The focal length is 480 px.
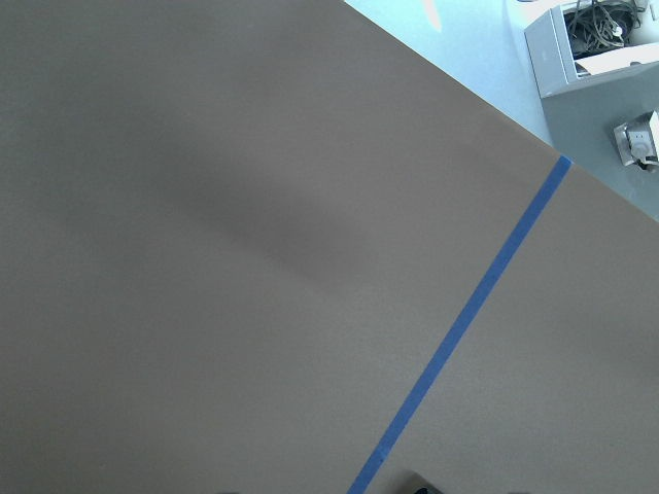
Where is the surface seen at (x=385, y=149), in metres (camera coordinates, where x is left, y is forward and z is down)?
(-0.038, 0.326, -0.066)

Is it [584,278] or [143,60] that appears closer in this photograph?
[143,60]

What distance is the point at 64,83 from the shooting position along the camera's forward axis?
308 millimetres

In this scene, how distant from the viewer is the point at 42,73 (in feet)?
1.004

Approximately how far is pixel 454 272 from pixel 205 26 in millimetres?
237

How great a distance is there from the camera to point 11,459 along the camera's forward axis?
1.026 ft

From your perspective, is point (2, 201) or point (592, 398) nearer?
point (2, 201)

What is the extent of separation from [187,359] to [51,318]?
0.303ft

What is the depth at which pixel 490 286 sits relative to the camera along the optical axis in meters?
0.335

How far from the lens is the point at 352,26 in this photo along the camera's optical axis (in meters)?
0.321

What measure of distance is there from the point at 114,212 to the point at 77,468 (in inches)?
6.84

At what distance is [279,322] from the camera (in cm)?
32.5

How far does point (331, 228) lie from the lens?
32.5cm

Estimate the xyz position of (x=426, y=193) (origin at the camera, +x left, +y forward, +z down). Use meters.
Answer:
(-0.067, 0.329, -0.036)

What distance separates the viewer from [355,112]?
32.4cm

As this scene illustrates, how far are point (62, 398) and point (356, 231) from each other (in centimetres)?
22.6

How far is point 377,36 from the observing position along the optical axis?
1.060 feet

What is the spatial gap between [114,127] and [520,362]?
322 millimetres

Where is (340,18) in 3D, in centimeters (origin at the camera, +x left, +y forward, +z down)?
(-0.7, 32.0, -15.4)

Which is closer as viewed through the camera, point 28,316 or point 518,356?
point 28,316

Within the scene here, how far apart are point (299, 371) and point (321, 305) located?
48mm
